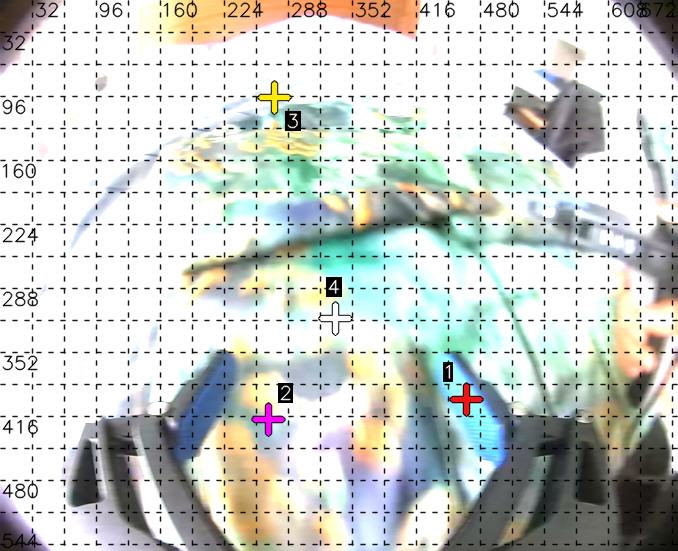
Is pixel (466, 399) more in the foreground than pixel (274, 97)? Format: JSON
{"estimate": true}

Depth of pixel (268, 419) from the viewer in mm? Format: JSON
{"estimate_mm": 122}

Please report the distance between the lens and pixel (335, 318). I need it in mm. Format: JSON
{"estimate_mm": 161}

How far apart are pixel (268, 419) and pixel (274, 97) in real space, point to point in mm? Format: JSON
{"estimate_mm": 549}

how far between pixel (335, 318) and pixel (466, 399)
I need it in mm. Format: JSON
{"estimate_mm": 95}

